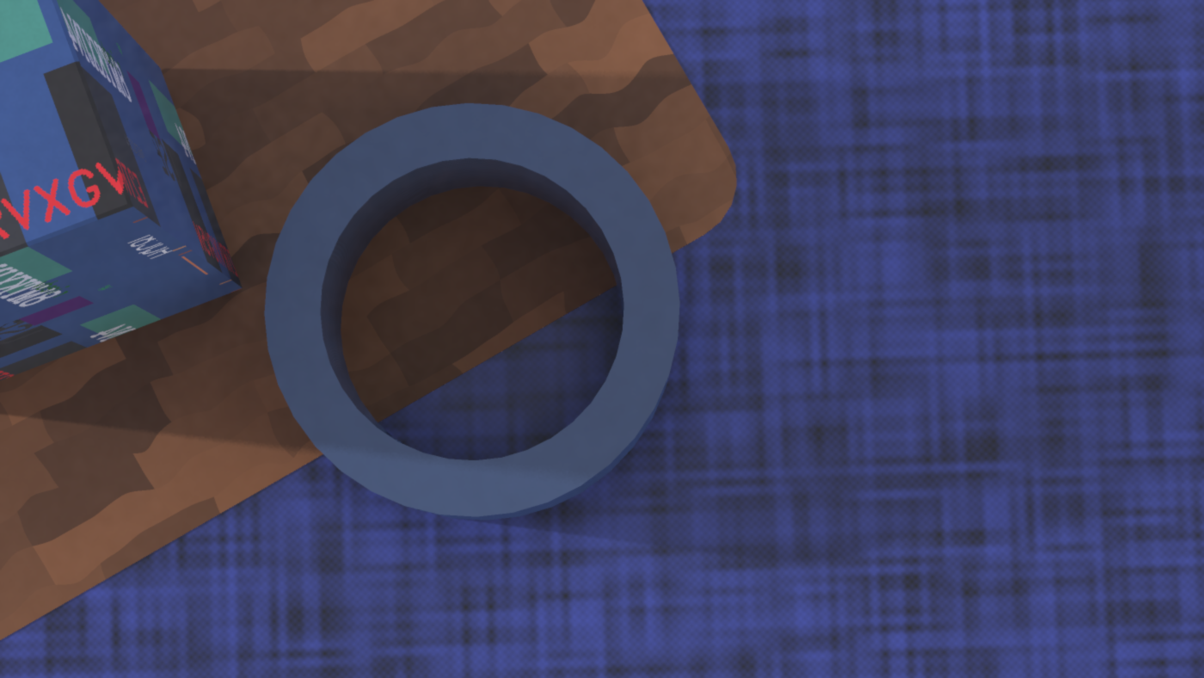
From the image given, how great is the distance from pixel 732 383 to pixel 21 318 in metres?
0.191

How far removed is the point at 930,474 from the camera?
27.10 inches

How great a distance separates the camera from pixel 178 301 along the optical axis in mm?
674

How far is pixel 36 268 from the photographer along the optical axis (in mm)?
561

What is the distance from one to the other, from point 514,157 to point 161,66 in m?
0.114

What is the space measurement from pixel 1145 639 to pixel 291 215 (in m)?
0.251

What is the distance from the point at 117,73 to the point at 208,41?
10.5cm

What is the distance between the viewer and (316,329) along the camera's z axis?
644mm

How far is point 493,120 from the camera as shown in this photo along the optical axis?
2.127 feet

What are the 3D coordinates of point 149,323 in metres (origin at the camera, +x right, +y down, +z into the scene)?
(-0.121, -0.004, 0.690)

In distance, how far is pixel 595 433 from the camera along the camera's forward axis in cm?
64.1

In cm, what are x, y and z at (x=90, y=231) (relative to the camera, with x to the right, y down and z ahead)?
(-10.8, -2.3, 54.5)

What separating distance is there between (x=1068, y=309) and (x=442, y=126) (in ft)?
0.581

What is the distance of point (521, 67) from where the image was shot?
0.698 m

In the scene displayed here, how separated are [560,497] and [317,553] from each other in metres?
0.077

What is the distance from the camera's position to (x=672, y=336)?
2.110ft

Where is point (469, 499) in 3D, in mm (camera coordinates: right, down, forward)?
(-33, 40, 640)

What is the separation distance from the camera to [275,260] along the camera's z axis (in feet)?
2.118

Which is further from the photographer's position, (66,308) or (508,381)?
(508,381)

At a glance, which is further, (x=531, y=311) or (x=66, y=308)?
(x=531, y=311)

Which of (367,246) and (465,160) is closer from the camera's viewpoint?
(465,160)
